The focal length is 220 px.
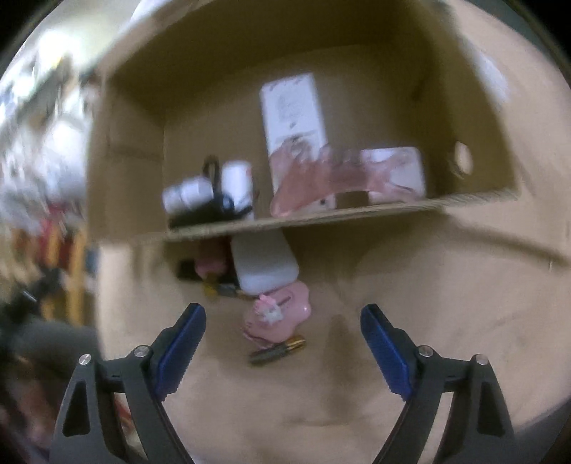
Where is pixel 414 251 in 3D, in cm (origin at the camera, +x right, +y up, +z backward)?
(9.2, -0.3, -13.5)

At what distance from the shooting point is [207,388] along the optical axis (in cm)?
15.6

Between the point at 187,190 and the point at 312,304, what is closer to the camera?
the point at 312,304

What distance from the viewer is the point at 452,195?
0.113m

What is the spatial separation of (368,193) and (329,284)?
0.224 feet

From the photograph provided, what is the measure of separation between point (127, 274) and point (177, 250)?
0.098 meters

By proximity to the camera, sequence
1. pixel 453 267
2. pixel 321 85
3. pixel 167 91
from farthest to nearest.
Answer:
1. pixel 167 91
2. pixel 321 85
3. pixel 453 267

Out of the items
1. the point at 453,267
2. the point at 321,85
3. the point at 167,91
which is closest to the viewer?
the point at 453,267

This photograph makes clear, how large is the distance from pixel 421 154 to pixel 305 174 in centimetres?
9.4

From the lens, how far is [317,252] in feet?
0.518

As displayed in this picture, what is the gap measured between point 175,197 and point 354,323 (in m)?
0.183

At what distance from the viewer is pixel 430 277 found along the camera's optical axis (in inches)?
5.00

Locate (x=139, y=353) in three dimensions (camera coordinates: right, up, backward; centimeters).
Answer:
(-5.6, -4.1, -6.4)

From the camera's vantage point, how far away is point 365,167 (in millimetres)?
130

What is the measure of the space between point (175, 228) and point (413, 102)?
0.244 metres

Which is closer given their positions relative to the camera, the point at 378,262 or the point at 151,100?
the point at 378,262

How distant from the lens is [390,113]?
141mm

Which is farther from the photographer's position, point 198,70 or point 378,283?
point 198,70

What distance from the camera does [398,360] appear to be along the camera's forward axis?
0.066 metres

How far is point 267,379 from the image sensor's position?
0.144 metres

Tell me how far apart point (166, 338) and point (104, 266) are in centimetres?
28.6

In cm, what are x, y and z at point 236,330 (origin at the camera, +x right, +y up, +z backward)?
(-3.7, -6.5, -16.2)

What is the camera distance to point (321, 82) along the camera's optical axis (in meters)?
0.155
